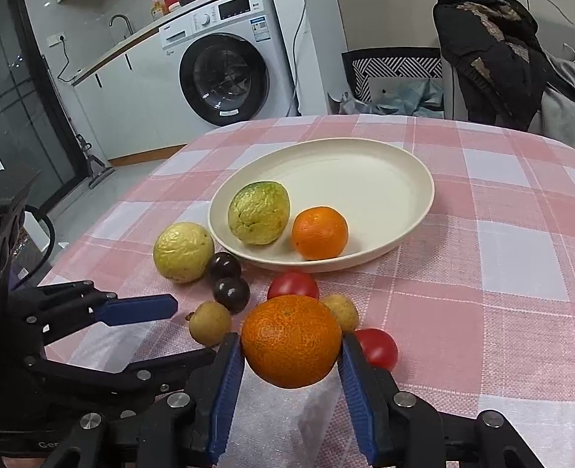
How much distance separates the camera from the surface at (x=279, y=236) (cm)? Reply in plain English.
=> From where the picture was taken, the surface at (x=279, y=236) is about 23.4 cm away.
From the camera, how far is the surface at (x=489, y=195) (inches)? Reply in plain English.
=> The surface at (x=489, y=195) sits 9.4 in from the camera.
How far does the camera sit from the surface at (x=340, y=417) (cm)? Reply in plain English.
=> From the lens, the surface at (x=340, y=417) is about 13.0 cm away.
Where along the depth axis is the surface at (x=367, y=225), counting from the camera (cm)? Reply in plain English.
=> The estimated depth of the surface at (x=367, y=225) from the camera is 23.6 cm.
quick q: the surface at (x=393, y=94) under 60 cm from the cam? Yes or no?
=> No
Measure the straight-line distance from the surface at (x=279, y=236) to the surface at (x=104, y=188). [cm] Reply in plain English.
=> Measured point to point, the surface at (x=279, y=236) and the surface at (x=104, y=188) are 215.9 cm apart.
